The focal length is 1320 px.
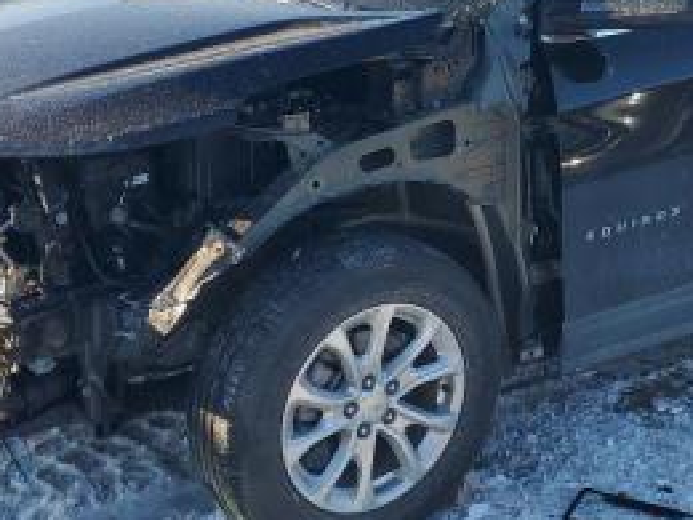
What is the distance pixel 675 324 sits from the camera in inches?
148

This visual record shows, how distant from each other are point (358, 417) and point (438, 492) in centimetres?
36

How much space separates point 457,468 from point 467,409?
0.55 feet

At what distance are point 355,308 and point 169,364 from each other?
0.45 meters

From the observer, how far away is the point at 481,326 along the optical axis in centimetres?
337

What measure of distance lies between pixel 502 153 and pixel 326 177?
0.50 m

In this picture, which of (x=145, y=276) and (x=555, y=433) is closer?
(x=145, y=276)

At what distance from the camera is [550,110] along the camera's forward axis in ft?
11.0

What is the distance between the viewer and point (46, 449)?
393 centimetres

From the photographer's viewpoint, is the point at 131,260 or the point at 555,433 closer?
the point at 131,260

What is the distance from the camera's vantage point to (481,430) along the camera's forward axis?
3.48 metres

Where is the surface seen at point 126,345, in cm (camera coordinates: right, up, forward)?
(-49, -19, 304)

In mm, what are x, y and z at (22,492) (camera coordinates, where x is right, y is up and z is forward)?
(-868, -624, 3746)

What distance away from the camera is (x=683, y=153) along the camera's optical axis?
3.58 m

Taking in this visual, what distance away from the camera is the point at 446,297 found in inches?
129

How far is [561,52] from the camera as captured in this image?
132 inches

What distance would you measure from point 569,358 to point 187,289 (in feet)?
3.82

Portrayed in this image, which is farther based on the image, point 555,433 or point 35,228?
point 555,433

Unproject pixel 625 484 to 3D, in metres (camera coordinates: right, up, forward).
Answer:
(0.77, -0.62, 3.65)

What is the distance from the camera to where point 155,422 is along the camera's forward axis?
4030mm

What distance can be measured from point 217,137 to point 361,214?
1.29 ft
